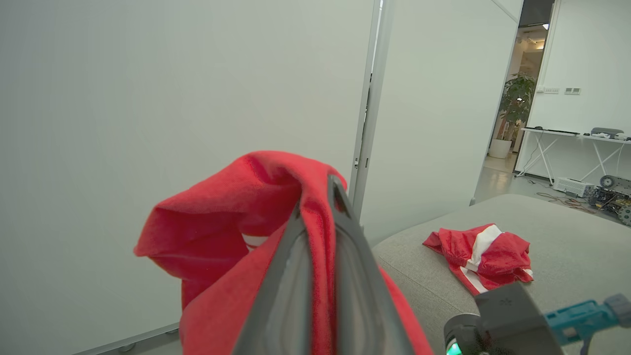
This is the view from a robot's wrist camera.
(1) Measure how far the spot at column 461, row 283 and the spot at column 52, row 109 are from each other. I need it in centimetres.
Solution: My estimate is 79.7 centimetres.
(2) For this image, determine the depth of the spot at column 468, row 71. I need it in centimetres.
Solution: About 104.1 centimetres.
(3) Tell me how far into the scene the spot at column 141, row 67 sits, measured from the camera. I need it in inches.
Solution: Approximately 17.0 inches.
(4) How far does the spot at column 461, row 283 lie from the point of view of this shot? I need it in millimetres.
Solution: 458 millimetres, roughly.
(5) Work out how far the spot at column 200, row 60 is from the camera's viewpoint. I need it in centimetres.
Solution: Approximately 48.4 centimetres.
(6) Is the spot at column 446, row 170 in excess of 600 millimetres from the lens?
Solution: yes
